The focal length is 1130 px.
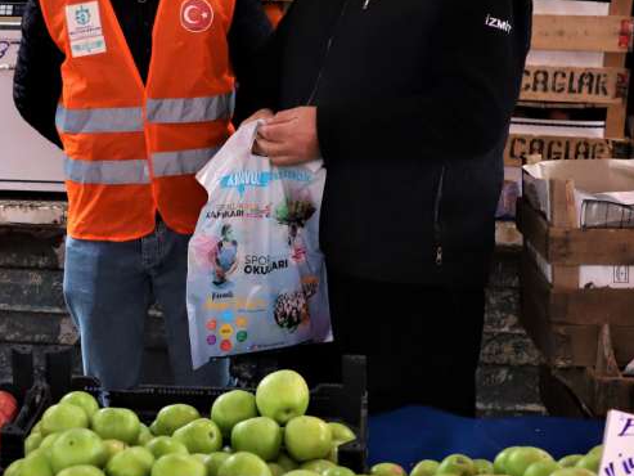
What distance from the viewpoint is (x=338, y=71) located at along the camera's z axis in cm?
245

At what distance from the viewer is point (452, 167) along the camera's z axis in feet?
7.95

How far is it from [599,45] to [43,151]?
2.40 m

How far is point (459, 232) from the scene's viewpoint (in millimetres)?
2456

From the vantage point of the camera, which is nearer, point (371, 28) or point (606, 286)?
point (371, 28)

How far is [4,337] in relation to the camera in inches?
157

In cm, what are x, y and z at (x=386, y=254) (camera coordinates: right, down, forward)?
(15, 3, 245)

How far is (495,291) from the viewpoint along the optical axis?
3999 mm

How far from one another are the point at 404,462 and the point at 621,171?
153 centimetres

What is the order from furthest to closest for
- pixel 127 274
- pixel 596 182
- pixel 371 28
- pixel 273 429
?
pixel 596 182 → pixel 127 274 → pixel 371 28 → pixel 273 429

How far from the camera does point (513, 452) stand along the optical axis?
69.5 inches

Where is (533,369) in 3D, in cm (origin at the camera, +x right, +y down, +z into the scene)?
(74, 45, 407)

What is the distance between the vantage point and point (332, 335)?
2.63 metres

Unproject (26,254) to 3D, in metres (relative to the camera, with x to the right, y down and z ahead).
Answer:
(-1.02, 0.06, 3.91)

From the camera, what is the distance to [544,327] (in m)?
3.18

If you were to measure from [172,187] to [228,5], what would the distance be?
48cm

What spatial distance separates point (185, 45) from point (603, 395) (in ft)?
4.55

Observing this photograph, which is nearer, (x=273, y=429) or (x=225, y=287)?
(x=273, y=429)

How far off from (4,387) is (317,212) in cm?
84

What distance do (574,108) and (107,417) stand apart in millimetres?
3699

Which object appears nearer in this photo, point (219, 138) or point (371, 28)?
point (371, 28)

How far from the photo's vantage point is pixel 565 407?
130 inches

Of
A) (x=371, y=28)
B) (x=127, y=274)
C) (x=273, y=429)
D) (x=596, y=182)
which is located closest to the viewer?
(x=273, y=429)
